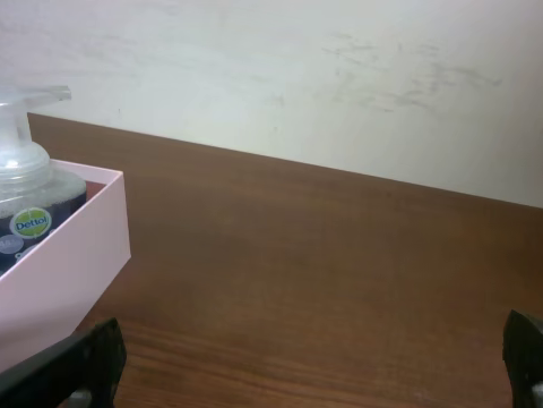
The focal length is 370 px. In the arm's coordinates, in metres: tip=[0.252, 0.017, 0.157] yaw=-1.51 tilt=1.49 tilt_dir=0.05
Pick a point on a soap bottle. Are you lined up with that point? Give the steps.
Soap bottle: at (5, 209)
Going straight down, the gripper lands: below the image
Gap right in the image ≈ -0.183 m
Gap up in the image ≈ 0.136 m
Image right, in the arm's axes = (cos(yaw), sin(yaw)) = (cos(-1.51), sin(-1.51)) = (0.061, -0.998)
Image up, in the arm's axes = (-sin(yaw), cos(yaw)) = (0.998, 0.061)
Move = gap right × image right + gap up × image up = -0.183 × (0.061, -0.998) + 0.136 × (0.998, 0.061) = (0.125, 0.191) m
Goal = tip + move = (0.252, 0.017) + (0.125, 0.191) = (0.377, 0.208) m
Length of the move = √(0.125² + 0.191²) = 0.228 m
Lined up (within 0.02 m)? 0.228 ≥ 0.02, so no
